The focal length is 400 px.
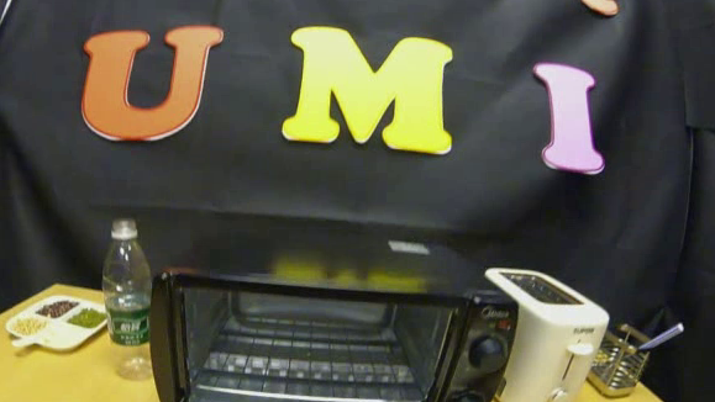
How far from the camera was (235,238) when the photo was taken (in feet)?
2.353

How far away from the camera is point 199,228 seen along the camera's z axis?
2.315ft

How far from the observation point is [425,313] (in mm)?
393

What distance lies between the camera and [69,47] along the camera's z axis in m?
0.638

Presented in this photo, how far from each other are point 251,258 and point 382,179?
16.89 inches

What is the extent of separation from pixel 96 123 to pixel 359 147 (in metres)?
0.537

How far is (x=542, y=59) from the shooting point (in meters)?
0.785

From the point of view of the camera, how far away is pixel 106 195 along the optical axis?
674 mm

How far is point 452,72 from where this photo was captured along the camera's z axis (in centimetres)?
78.1

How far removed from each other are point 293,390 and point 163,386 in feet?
0.434

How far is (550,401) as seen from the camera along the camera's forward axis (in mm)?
378

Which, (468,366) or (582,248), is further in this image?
(582,248)

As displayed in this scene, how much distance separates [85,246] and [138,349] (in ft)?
1.421

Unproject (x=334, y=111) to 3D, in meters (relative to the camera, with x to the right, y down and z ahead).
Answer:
(-0.041, -0.200, 0.755)

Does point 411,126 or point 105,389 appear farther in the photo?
point 411,126

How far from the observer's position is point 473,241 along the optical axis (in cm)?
75.9

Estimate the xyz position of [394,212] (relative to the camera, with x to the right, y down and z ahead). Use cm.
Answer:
(7.1, 2.4, 75.5)

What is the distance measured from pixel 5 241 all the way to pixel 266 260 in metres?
0.734

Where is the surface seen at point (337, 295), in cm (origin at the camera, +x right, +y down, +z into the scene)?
(-1.5, 8.5, 30.5)

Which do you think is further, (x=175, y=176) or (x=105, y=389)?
(x=175, y=176)

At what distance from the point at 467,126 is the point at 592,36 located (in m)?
0.479
